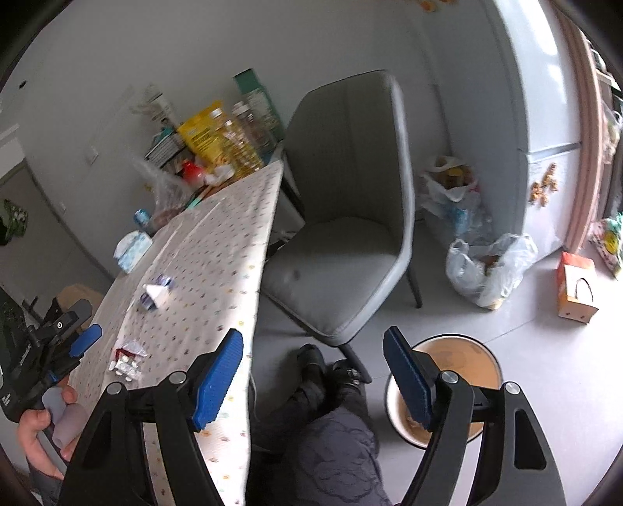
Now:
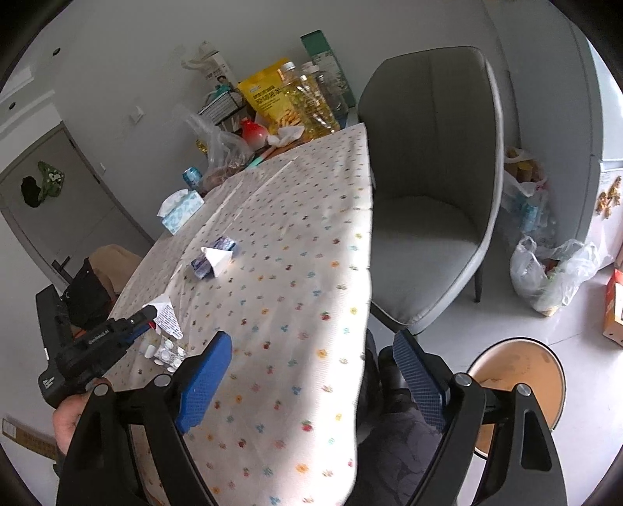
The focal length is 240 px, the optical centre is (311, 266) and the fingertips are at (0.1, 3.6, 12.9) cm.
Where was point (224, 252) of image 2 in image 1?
[161, 287]
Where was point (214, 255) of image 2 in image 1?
[153, 290]
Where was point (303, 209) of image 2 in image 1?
[218, 247]
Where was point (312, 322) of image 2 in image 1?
[212, 333]
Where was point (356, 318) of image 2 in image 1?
[243, 328]
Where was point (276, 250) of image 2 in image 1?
[197, 283]
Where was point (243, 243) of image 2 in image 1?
[177, 278]
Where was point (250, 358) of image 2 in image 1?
[177, 362]
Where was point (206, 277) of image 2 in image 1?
[151, 308]
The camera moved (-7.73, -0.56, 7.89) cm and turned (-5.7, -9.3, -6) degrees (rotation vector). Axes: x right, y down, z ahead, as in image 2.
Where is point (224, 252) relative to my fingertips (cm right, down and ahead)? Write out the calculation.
Match in image 1: (161, 287)
Lens distortion: too large to triangulate
Depth by eye ~ 29.1 cm
Right of the camera ~ -11.1 cm
Down from the camera ~ -1.9 cm
Offset = (right, down, depth) - fingertips = (-11.1, -1.9, 29.1) - (0.1, 3.6, 12.9) = (-11.2, -5.5, 16.2) cm
Between the fingers? no
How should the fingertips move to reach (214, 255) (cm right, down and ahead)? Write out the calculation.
Match in image 1: (153, 290)
Lens distortion: too large to triangulate
Depth by eye ~ 28.1 cm
Right of the camera ~ -12.1 cm
Down from the camera ~ -1.4 cm
Offset = (right, down, depth) - fingertips = (-12.1, -1.4, 28.1) - (0.1, 3.6, 12.9) = (-12.2, -5.0, 15.2) cm
Between the fingers? no
